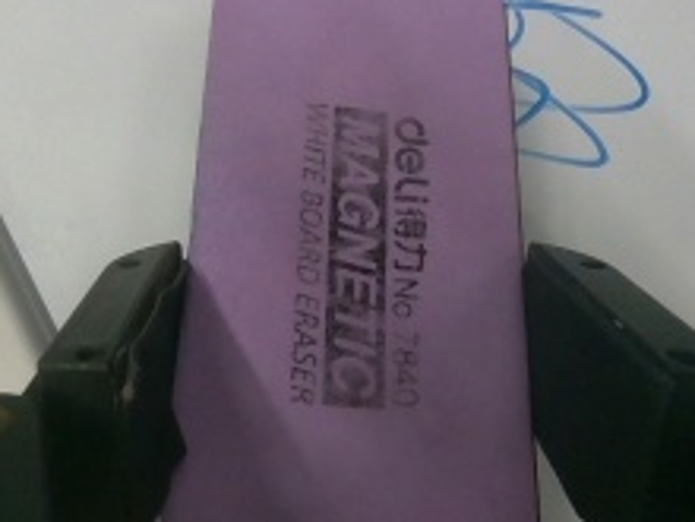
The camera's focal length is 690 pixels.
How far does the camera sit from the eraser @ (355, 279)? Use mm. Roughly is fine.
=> 93
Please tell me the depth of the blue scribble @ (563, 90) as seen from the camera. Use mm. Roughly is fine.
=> 149
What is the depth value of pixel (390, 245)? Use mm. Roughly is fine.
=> 95
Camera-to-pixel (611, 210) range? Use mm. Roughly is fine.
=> 141
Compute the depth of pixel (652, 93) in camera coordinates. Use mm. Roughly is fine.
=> 149
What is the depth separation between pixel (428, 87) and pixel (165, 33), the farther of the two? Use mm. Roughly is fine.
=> 47
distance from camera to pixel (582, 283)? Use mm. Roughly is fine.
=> 87
